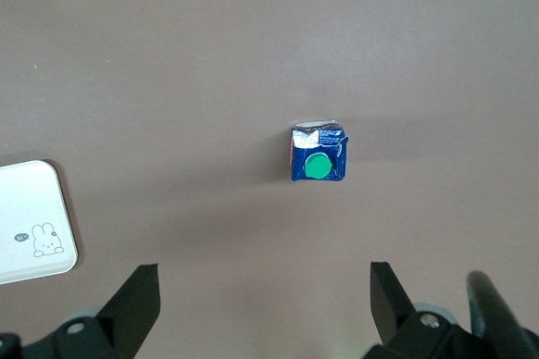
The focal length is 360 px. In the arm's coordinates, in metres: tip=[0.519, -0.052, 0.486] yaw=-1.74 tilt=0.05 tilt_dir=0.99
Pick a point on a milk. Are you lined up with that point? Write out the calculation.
Milk: pixel (319, 152)
Where the gripper would land: (293, 146)
Error right in the image: about 0.038 m
Error up in the image: about 0.016 m
Image right, in the arm's axes = (cos(yaw), sin(yaw)) = (cos(-1.74), sin(-1.74)) = (-0.168, -0.986)
Image up, in the arm's axes = (-sin(yaw), cos(yaw)) = (0.986, -0.168)
Move = error right * image right + error up * image up = 0.038 * (-0.168, -0.986) + 0.016 * (0.986, -0.168) = (0.009, -0.040) m
Goal = tip + move = (0.519, -0.052) + (0.009, -0.040) = (0.528, -0.092) m
Length of the move = sqrt(0.009^2 + (-0.040)^2) = 0.041 m
Lined up (within 0.02 m)? 0.041 >= 0.02, so no
